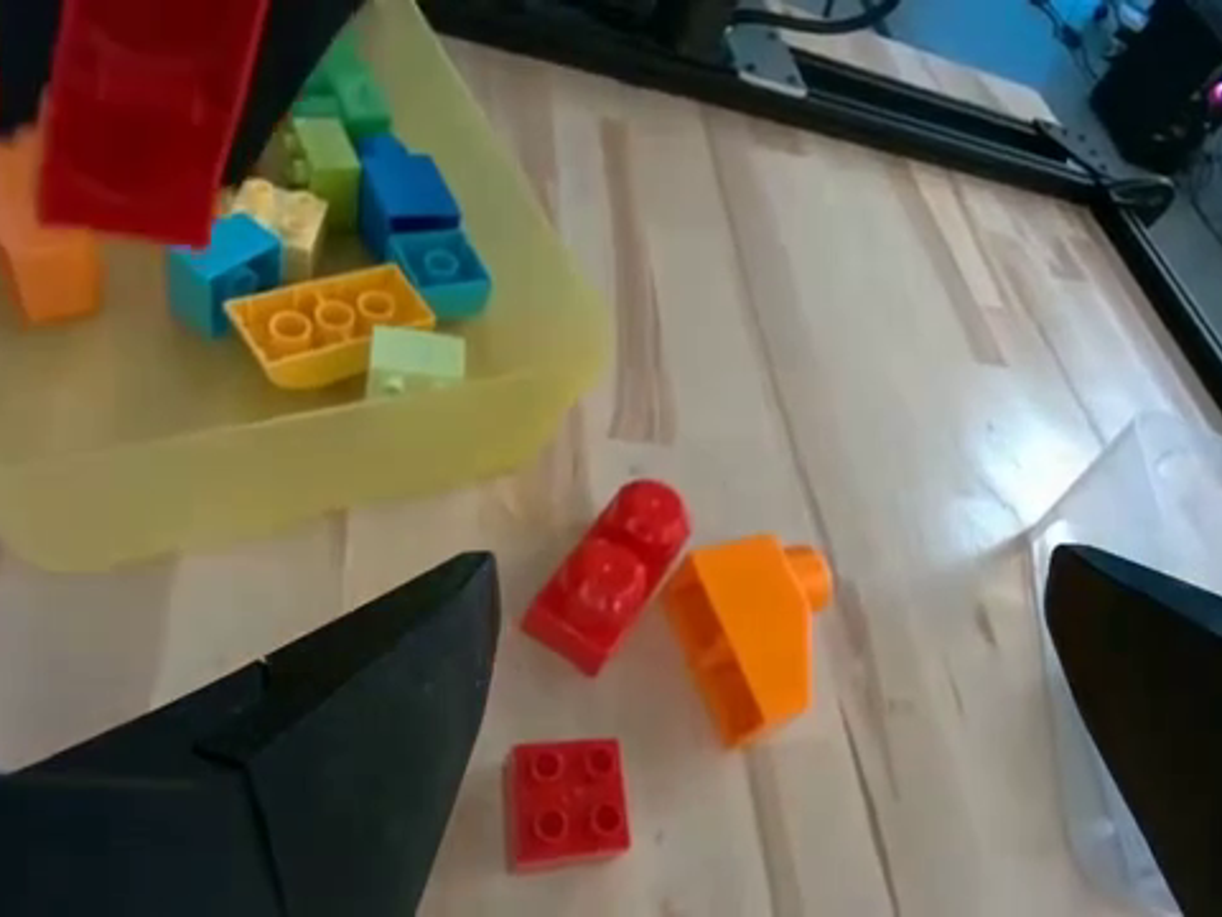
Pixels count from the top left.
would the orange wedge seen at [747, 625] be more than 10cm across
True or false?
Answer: False.
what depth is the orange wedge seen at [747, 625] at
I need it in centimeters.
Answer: Roughly 28.1cm.
